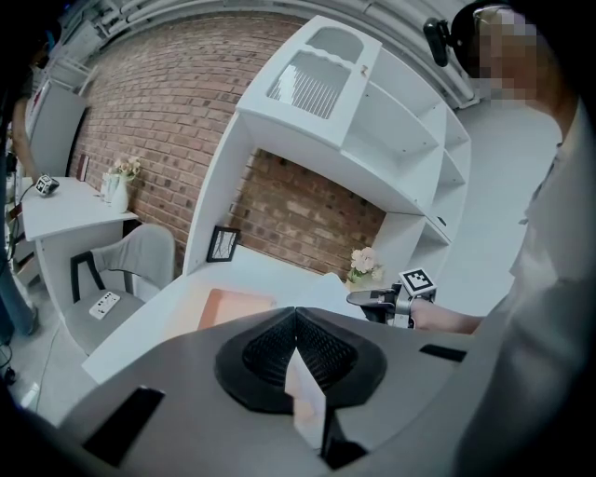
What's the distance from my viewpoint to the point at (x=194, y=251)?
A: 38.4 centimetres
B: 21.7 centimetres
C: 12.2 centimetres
A
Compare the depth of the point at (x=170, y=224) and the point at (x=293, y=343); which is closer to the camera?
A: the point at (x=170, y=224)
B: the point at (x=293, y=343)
B
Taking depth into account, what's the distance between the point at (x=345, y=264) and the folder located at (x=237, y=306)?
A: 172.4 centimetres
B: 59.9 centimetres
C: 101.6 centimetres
B
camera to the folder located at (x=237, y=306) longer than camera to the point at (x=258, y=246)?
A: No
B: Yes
A
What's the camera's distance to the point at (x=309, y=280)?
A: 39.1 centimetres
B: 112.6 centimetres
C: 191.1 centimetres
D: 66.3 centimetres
D
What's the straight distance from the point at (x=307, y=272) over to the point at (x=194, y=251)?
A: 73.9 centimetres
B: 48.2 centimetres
B
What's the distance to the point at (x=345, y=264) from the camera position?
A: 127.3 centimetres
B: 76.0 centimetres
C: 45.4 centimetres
B
